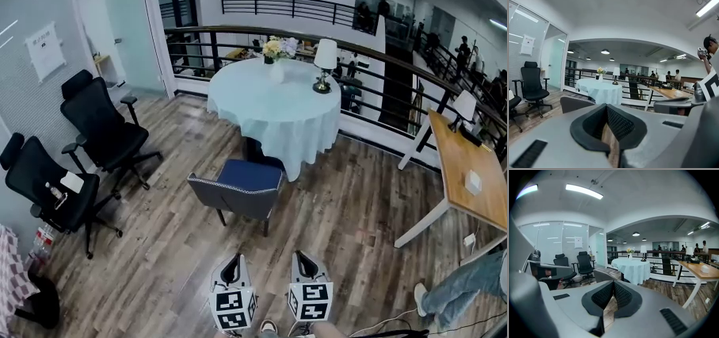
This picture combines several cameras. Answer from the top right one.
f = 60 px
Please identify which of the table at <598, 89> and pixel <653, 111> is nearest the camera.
the table at <598, 89>

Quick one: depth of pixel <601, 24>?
1.6 m

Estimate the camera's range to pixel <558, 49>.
1.7 m

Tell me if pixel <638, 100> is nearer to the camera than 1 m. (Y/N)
N

